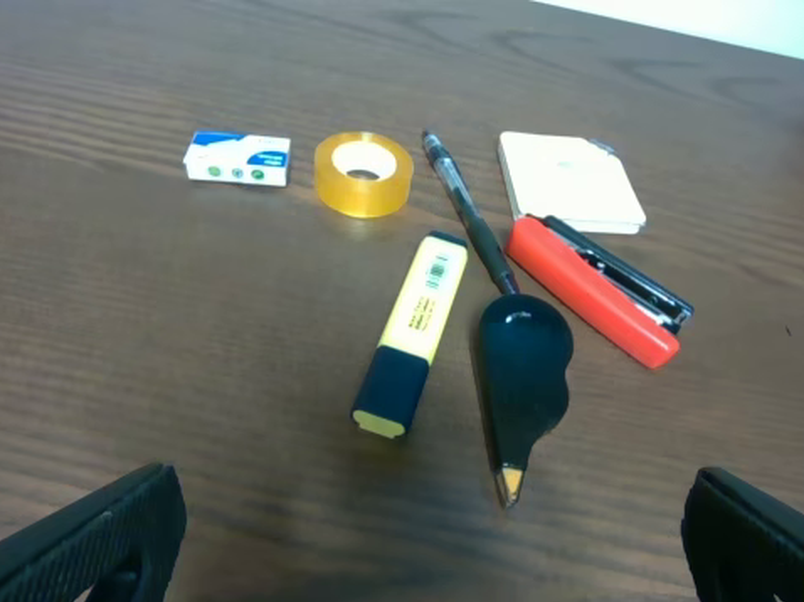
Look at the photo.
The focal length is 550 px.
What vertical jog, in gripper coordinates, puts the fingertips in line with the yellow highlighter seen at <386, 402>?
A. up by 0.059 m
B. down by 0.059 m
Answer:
B
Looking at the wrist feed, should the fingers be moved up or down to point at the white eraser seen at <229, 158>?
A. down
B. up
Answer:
B
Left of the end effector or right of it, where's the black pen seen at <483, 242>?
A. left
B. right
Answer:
B
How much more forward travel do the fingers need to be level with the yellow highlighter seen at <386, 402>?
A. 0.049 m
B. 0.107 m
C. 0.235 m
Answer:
B
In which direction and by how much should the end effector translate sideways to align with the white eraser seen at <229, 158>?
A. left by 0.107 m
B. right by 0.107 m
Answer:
A
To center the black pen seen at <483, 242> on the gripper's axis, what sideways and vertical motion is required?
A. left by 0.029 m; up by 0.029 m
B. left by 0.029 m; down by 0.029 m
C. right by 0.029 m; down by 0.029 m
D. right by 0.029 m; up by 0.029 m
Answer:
C
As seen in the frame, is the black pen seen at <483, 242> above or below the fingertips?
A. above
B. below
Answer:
A
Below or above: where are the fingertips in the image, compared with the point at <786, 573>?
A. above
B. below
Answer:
A
